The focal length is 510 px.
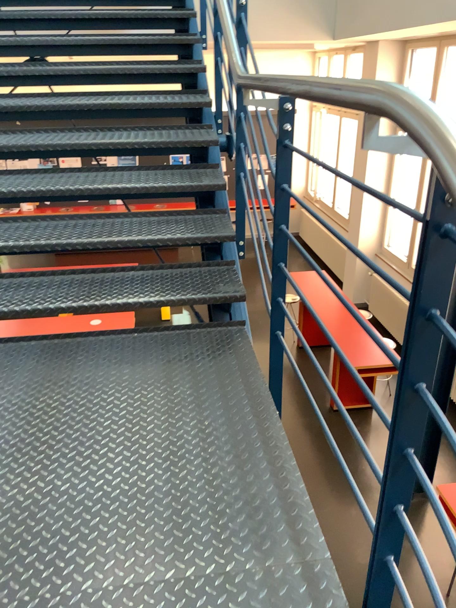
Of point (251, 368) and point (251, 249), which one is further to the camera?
point (251, 249)

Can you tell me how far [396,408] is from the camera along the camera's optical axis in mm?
891

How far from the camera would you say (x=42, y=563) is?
1151mm

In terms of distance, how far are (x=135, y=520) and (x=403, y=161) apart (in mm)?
1017

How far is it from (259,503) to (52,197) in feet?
6.18

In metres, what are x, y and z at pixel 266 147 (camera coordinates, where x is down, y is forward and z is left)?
(-0.57, 1.93, -0.15)

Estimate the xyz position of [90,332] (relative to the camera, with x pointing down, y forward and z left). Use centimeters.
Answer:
(15, 210, 57)

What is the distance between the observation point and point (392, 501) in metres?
0.95

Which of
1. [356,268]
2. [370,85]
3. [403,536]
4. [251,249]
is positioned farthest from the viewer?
[251,249]

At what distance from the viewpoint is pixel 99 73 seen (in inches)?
126

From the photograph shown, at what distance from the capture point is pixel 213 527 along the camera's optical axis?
4.03 feet

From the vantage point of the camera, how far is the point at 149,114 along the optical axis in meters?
3.03

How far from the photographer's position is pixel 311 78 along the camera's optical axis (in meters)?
0.86

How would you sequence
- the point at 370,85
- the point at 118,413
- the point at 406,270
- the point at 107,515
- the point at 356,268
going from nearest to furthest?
the point at 370,85 → the point at 406,270 → the point at 356,268 → the point at 107,515 → the point at 118,413

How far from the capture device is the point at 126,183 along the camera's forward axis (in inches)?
98.8

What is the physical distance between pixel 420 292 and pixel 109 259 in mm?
1797

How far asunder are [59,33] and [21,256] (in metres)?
1.92

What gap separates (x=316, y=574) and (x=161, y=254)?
1590 mm

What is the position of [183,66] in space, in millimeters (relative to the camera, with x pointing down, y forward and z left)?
(-1419, 3125, 271)

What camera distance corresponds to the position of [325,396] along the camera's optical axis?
135 cm

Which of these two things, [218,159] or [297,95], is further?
[218,159]

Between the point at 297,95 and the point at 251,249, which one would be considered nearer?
the point at 297,95

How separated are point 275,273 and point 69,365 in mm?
846
